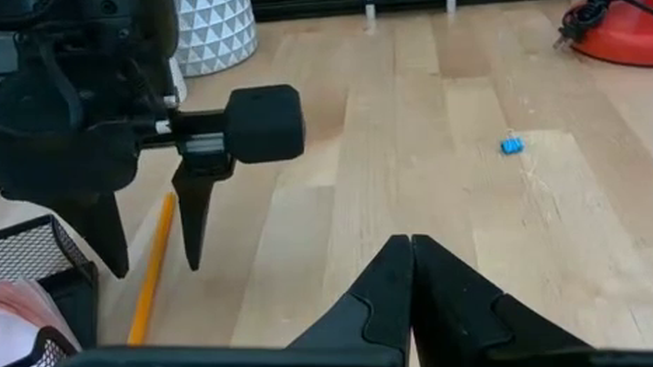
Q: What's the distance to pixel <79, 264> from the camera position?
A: Around 295 millimeters.
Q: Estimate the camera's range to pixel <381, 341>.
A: Around 59 millimeters.
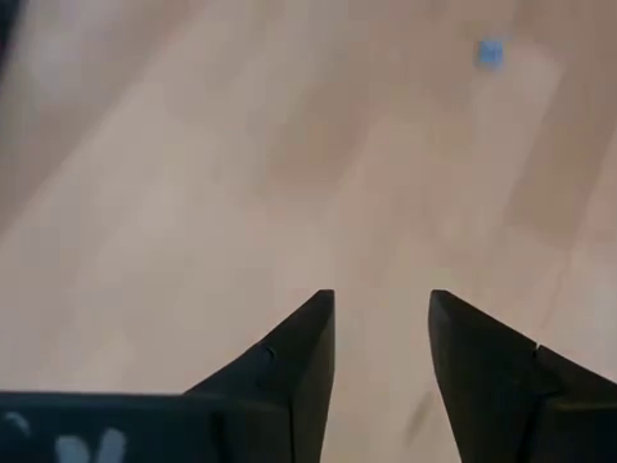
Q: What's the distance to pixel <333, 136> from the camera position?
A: Around 263 millimeters.
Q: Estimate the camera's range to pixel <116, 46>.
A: Around 275 millimeters.
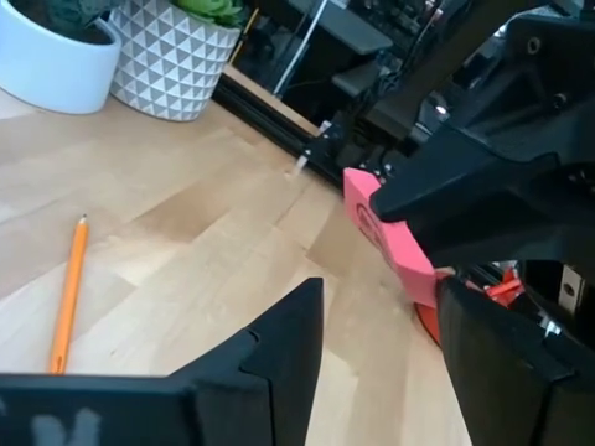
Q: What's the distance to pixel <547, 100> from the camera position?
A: Around 123 millimeters.
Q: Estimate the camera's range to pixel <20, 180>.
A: Around 326 millimeters.
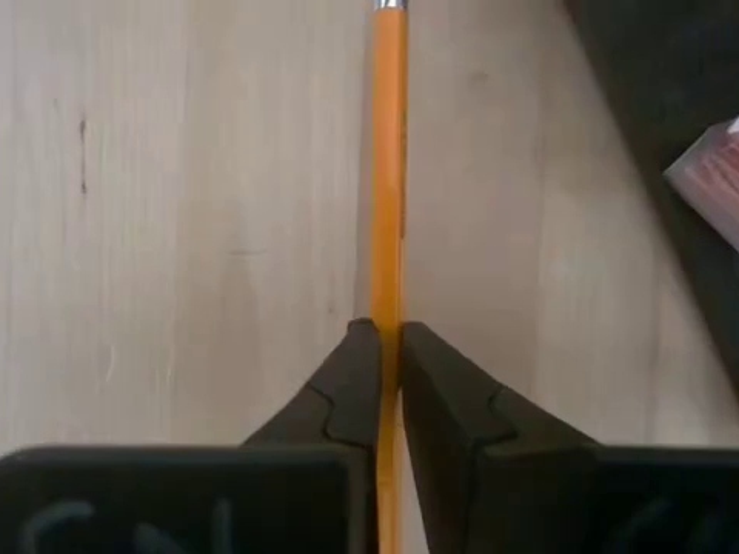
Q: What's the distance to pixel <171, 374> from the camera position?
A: Around 128 millimeters.
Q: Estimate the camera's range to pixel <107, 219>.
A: Around 126 millimeters.
